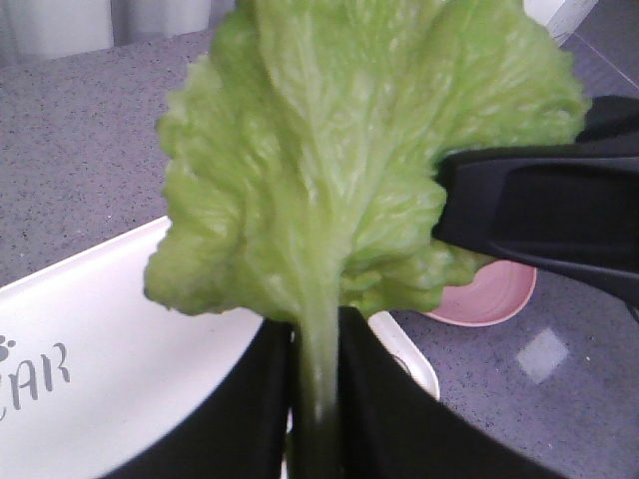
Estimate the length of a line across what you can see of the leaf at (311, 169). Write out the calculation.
True size ≈ 9.1 cm
Edges: (187, 82), (469, 281)
Size in pixels = √((469 - 187)² + (281 - 82)²) = 345 px
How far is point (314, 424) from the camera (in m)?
0.093
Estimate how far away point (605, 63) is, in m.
0.810
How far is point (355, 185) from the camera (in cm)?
10.6
